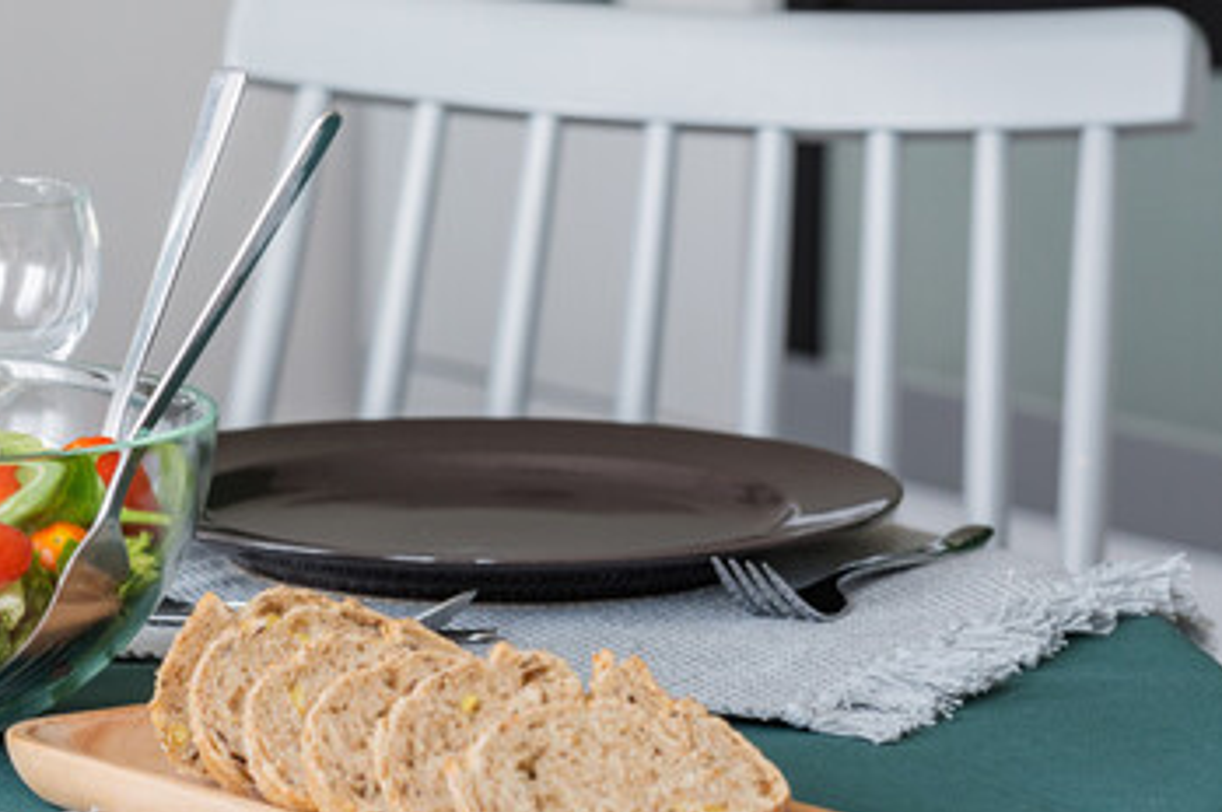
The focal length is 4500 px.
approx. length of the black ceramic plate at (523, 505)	0.9 ft
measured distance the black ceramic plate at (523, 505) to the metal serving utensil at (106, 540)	1.3 ft
